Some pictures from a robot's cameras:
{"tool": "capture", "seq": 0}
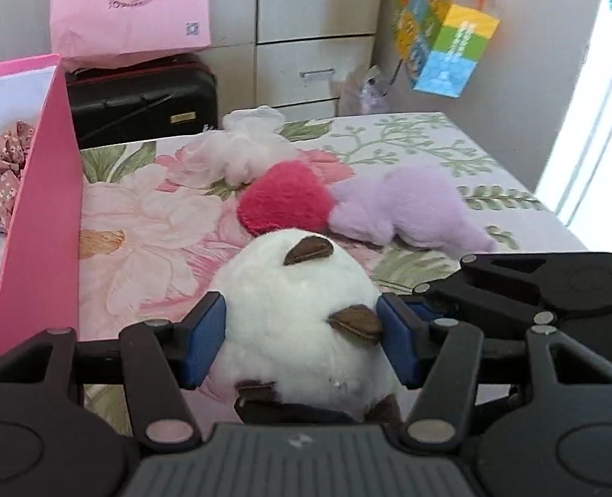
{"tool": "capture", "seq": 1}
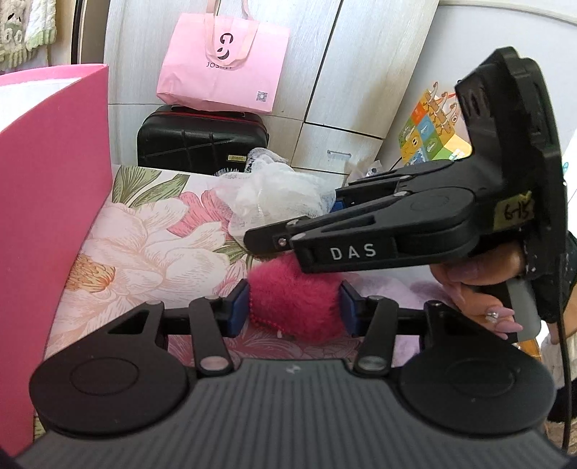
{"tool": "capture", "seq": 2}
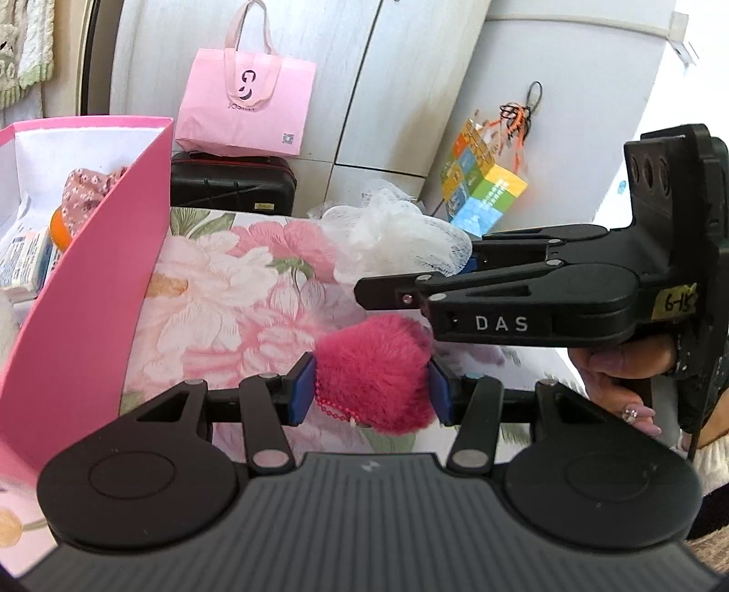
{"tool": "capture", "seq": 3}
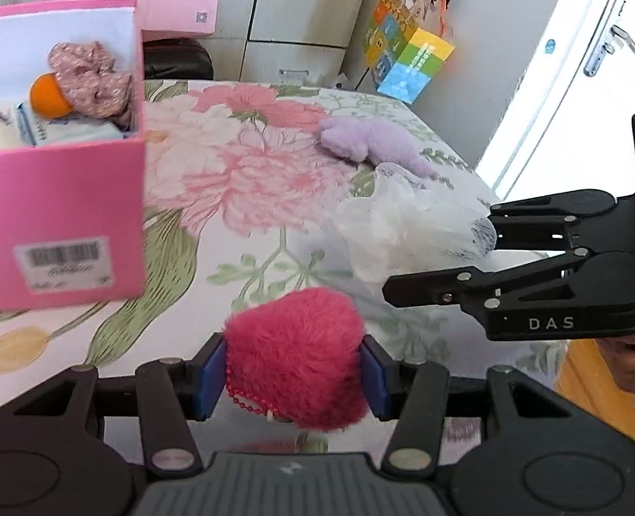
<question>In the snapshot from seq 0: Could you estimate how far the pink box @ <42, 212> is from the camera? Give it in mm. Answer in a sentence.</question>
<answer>The pink box @ <42, 212> lies at roughly 196 mm from the camera.</answer>
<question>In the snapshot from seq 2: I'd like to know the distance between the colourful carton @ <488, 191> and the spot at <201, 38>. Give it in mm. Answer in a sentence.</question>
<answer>Going straight from the colourful carton @ <488, 191> to the spot at <201, 38> covers 820 mm.</answer>
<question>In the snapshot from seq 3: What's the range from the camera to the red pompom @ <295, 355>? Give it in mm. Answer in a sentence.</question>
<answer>The red pompom @ <295, 355> appears at a camera distance of 133 mm.</answer>
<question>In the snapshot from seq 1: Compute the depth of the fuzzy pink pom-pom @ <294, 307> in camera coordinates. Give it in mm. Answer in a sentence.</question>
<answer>Looking through the camera, the fuzzy pink pom-pom @ <294, 307> is about 134 mm away.</answer>
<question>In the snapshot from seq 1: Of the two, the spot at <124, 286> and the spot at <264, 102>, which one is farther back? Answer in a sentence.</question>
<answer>Depth comparison of the spot at <124, 286> and the spot at <264, 102>: the farther is the spot at <264, 102>.</answer>
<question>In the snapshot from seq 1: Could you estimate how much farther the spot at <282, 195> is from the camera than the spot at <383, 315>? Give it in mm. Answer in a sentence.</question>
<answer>The distance from the camera to the spot at <282, 195> exceeds that to the spot at <383, 315> by 91 mm.</answer>
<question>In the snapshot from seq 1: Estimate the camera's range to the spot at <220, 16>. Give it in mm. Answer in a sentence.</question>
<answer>As far as I can tell, the spot at <220, 16> is 542 mm from the camera.</answer>
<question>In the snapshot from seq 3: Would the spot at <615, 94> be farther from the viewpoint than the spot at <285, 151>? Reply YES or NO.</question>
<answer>YES.</answer>
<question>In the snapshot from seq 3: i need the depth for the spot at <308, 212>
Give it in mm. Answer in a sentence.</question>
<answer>The camera is separated from the spot at <308, 212> by 323 mm.</answer>
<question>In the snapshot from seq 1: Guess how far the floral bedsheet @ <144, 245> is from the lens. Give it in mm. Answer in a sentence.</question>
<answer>The floral bedsheet @ <144, 245> has a depth from the camera of 171 mm.</answer>
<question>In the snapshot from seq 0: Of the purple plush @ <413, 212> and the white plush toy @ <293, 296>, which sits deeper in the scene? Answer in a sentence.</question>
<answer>Of the purple plush @ <413, 212> and the white plush toy @ <293, 296>, the one sitting further away is the purple plush.</answer>
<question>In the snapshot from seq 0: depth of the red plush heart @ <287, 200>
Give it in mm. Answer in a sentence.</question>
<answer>The range from the camera to the red plush heart @ <287, 200> is 299 mm.</answer>
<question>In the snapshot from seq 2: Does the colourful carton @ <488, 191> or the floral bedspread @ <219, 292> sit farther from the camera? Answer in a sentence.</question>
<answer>For the colourful carton @ <488, 191> versus the floral bedspread @ <219, 292>, the deeper object is the colourful carton.</answer>
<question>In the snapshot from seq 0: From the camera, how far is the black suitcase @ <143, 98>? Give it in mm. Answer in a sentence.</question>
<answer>Measured from the camera, the black suitcase @ <143, 98> is 753 mm away.</answer>
